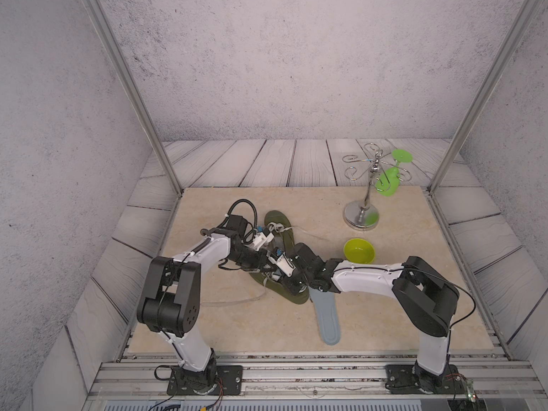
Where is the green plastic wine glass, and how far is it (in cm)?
(390, 184), 102.5 cm
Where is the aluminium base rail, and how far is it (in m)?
(491, 380), 0.759 m
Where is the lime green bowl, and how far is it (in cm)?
(360, 251), 98.7 cm
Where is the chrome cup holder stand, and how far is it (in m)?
(361, 215), 1.120 m
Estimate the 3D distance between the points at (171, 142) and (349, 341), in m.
0.979
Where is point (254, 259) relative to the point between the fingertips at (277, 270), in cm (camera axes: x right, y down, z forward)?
-6.6, -5.0, -7.3
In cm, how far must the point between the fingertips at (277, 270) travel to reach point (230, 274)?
19.7
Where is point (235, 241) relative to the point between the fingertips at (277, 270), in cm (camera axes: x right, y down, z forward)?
-10.3, -11.3, -15.8
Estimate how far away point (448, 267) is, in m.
0.987
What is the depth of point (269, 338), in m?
0.826
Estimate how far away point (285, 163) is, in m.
1.164
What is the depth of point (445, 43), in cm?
82.4
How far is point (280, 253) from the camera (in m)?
0.801
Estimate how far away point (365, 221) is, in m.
1.141
